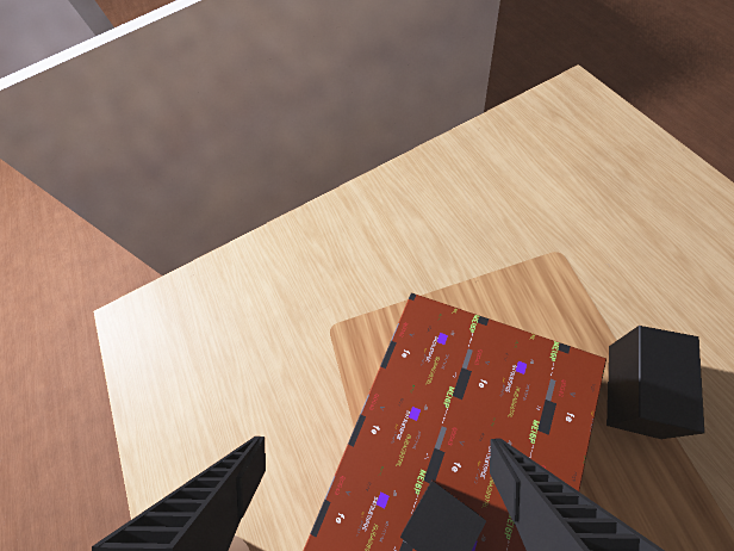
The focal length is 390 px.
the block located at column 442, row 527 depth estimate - 20.6 cm
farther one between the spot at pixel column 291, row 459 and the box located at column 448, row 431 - the spot at pixel column 291, row 459
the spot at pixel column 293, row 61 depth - 53.1 cm
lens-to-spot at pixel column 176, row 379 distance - 40.5 cm
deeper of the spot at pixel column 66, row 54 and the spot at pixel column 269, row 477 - the spot at pixel column 66, row 54
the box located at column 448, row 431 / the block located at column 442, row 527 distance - 6.0 cm
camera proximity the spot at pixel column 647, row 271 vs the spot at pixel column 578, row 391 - the spot at pixel column 578, row 391
